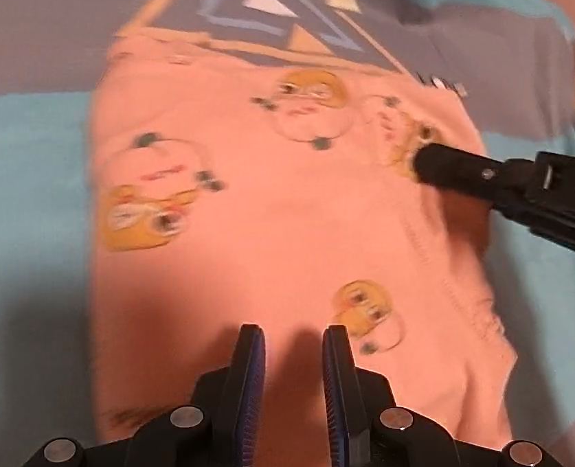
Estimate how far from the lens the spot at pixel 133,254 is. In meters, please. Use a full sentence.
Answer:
The z-distance from the camera to the spot at pixel 133,254 is 0.137 metres.
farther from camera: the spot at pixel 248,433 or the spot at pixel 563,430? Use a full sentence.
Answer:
In this photo, of the spot at pixel 248,433 and the spot at pixel 563,430, the more distant one is the spot at pixel 563,430.
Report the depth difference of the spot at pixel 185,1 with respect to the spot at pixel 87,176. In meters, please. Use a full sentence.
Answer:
How much farther the spot at pixel 185,1 is than the spot at pixel 87,176 from the camera: 0.083 metres.
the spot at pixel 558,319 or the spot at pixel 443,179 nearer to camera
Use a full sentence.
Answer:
Between the spot at pixel 443,179 and the spot at pixel 558,319, the nearer to the camera turns out to be the spot at pixel 443,179.
